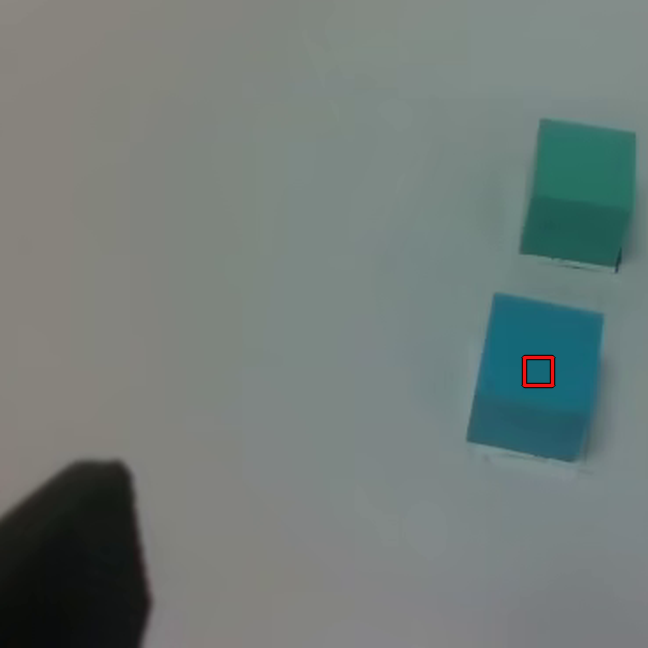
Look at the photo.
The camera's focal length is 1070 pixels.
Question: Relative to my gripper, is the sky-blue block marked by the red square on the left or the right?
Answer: right

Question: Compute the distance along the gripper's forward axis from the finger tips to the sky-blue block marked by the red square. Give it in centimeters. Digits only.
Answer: 21.3

